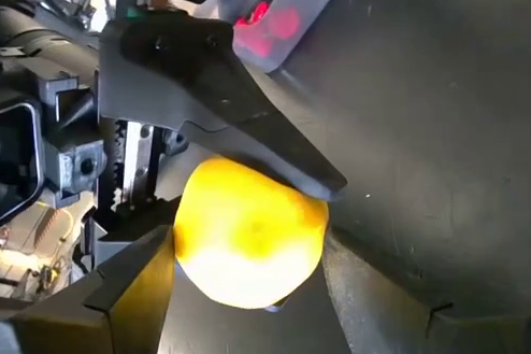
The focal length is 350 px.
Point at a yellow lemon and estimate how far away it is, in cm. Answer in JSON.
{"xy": [250, 224], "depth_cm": 9.6}
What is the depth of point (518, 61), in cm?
20.8
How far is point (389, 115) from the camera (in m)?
0.264
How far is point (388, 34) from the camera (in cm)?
29.4
